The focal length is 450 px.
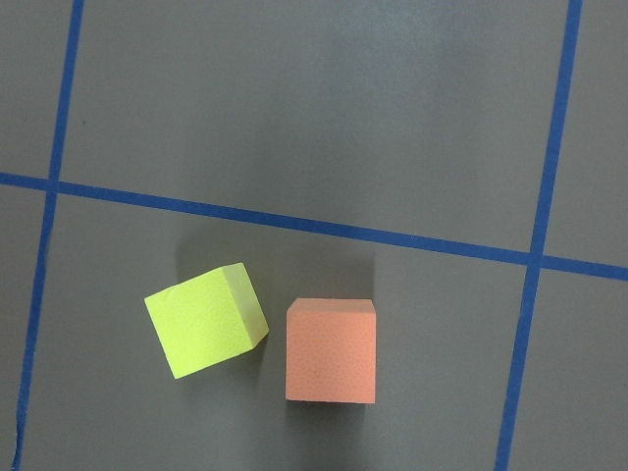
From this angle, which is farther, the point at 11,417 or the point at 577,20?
the point at 11,417

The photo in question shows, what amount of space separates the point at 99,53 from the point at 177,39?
68mm

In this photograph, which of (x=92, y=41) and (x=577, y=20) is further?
(x=92, y=41)

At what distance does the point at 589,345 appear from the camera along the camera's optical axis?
349mm

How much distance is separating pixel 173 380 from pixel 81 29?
1.005 feet

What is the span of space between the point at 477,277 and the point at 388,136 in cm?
13.1

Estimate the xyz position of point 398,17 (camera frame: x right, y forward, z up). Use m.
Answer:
(0.067, 0.359, 0.172)

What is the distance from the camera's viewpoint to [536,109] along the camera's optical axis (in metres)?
0.35

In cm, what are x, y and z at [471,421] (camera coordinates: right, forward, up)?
(12.4, 35.7, -14.8)

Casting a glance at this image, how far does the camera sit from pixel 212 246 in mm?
375

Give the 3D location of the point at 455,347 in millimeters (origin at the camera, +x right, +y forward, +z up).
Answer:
(112, 358, -90)

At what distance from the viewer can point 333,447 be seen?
36.7 cm

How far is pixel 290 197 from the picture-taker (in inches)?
14.50

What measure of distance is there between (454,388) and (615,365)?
123 millimetres

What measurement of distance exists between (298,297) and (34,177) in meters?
0.25

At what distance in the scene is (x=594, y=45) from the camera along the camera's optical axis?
346 mm

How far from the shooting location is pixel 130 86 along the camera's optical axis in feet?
1.25

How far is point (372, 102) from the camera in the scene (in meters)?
0.36

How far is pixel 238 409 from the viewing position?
37.4 centimetres

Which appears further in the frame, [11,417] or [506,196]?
[11,417]

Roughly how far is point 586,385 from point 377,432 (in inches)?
6.54
